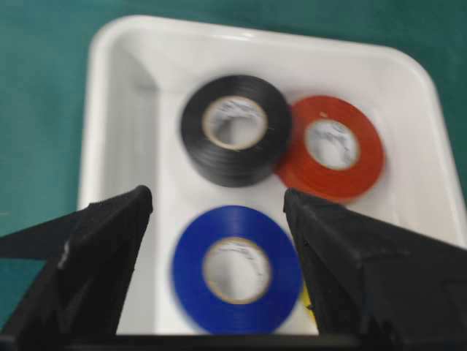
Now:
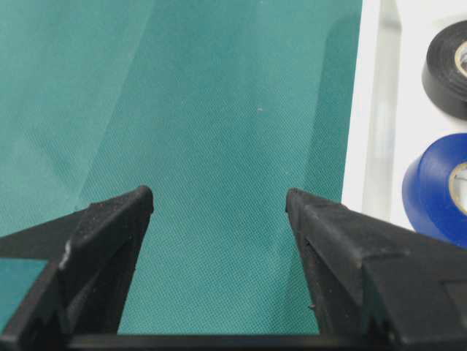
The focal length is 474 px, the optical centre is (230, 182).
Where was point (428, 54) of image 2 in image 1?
[180, 123]
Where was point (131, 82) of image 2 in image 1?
out of view
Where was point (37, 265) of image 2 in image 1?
on the gripper
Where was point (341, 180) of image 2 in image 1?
hidden
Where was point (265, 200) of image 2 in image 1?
hidden
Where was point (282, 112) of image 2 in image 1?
[29, 212]
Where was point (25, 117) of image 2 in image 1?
out of view
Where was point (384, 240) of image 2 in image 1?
on the gripper
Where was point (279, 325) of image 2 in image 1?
out of view
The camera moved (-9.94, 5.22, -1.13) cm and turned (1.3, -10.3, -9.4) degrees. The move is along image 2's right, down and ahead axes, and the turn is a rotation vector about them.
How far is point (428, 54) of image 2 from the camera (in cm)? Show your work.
Same point in image 1: (180, 123)
Lens distortion: small
Corrected for the turn = (180, 123) rotated by (-1.3, 10.3, 9.4) degrees = (275, 134)
Shift in x = 275 − 428 = -153 px
Pixels from centre = 275 − 230 = 45 px
Depth = (focal length × move right − pixels from centre × move ahead) / shift = (474 × (-9.94) − 45 × (-1.13)) / (-153) = (-4711.56 − (-50.85)) / (-153) = -4660.71 / (-153) = 30.5 cm
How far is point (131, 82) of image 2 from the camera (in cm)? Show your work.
Same point in image 1: out of view, so can't triangulate
Depth ≈ 29.4 cm
